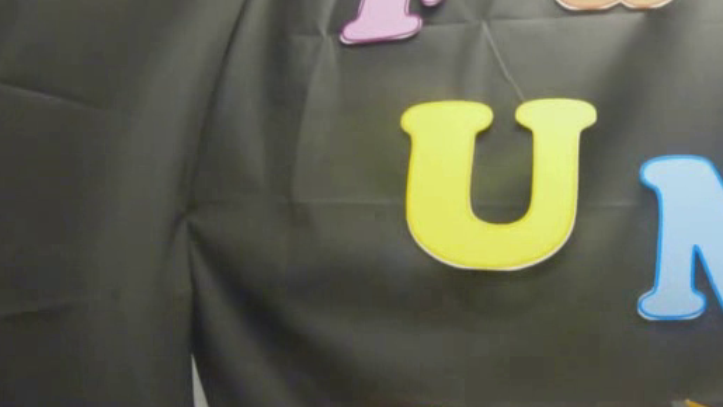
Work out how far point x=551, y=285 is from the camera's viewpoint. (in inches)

26.5 in

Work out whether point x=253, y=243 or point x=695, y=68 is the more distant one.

point x=253, y=243

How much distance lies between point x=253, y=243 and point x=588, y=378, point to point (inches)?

28.0 in

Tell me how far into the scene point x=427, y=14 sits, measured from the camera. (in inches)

34.3 in

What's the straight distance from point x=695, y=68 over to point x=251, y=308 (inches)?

40.4 in

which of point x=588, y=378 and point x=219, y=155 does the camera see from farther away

point x=219, y=155

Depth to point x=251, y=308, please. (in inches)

36.9 in

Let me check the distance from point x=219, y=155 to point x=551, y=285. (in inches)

30.3 in

